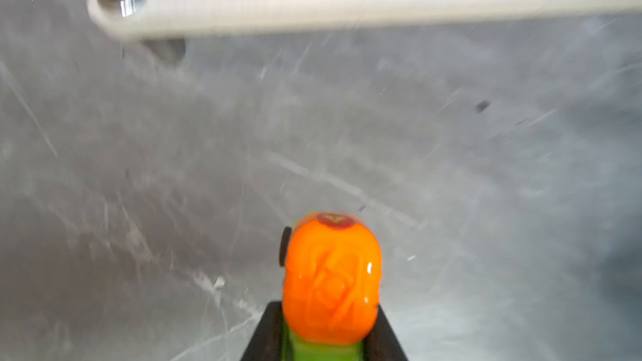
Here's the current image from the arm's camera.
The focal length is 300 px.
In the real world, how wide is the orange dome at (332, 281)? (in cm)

I'd estimate 2.4 cm.

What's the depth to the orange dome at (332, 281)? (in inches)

I'd estimate 2.9 in.

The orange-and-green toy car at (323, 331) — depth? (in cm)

Maybe 7.4 cm.

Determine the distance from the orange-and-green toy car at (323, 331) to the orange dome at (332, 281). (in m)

They're about 0.012 m apart.

